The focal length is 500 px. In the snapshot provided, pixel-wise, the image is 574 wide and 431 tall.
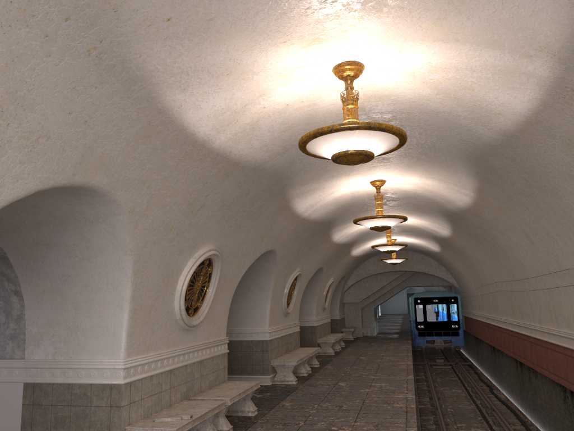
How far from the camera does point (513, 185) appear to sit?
6827mm

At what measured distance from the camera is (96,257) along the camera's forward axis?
5477mm

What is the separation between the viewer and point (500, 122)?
525cm

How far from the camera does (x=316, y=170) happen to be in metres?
7.90

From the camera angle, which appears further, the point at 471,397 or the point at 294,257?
the point at 471,397

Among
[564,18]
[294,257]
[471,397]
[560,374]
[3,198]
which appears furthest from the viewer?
[471,397]

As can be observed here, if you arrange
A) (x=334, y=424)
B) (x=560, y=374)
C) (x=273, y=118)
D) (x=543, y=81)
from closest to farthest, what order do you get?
(x=543, y=81) < (x=273, y=118) < (x=334, y=424) < (x=560, y=374)

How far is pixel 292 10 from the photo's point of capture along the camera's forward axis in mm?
3764

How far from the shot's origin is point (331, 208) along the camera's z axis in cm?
1071

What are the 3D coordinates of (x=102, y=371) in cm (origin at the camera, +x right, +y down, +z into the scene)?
(-207, 174, 558)

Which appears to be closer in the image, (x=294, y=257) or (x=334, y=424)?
(x=334, y=424)

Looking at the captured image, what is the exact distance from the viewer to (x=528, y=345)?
10.7m

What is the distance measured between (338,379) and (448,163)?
20.6 ft

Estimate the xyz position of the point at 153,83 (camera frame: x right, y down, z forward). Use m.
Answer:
(-1.06, -1.05, 3.97)

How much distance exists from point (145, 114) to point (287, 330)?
31.8ft

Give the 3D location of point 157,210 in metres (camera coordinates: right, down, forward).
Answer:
(-1.42, -0.06, 5.45)

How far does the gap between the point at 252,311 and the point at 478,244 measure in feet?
18.7

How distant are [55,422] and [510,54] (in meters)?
5.93

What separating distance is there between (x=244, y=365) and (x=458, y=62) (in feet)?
28.7

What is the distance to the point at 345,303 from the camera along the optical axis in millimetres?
24913

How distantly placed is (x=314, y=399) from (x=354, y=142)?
21.0 ft

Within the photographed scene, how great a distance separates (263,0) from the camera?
358 cm

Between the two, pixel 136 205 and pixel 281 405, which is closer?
pixel 136 205
